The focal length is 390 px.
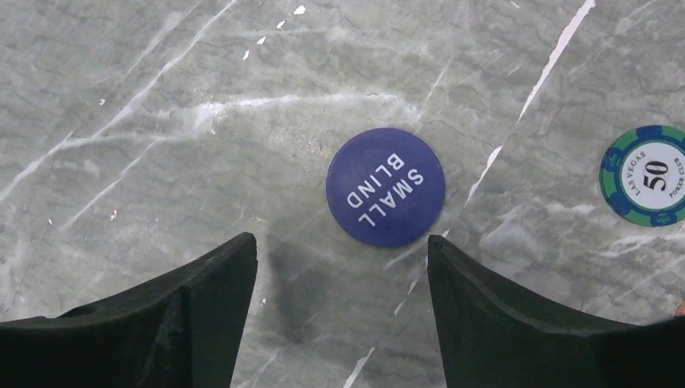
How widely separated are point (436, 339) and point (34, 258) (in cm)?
17.9

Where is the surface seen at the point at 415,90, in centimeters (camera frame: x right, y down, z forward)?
(3.0, -4.2, 15.9)

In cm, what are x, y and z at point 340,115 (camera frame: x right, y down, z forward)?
(-0.1, -3.3, 16.2)

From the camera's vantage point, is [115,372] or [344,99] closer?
[115,372]

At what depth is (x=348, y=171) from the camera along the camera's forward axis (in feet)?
0.52

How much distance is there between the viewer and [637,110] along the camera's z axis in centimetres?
15.0

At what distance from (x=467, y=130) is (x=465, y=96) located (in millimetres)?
14

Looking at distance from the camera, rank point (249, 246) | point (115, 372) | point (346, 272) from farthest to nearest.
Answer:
point (346, 272) > point (249, 246) > point (115, 372)

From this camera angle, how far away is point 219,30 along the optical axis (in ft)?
0.55

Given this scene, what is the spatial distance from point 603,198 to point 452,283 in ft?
0.29

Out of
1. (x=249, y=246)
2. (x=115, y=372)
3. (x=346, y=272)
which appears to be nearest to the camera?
(x=115, y=372)

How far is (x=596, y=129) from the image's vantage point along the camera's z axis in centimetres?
15.1

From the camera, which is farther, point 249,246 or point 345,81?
point 345,81

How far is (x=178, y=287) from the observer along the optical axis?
0.09 metres

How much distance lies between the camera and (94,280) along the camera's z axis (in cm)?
17.3

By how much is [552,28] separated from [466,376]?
0.452 ft

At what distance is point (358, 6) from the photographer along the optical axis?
16.1 centimetres

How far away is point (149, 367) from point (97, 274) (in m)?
0.12

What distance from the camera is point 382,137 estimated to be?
158 mm

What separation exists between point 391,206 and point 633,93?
0.11 metres

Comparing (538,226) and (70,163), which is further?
(70,163)

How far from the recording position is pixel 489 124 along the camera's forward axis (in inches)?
6.13

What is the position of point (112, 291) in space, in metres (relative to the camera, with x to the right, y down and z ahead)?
(-0.100, 0.043, 0.172)
